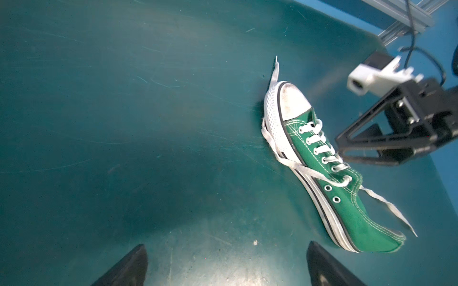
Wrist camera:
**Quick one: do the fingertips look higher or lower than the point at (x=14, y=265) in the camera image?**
Higher.

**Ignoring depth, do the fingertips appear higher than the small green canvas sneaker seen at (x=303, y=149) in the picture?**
No.

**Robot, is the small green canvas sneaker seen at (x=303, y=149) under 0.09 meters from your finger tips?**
No.

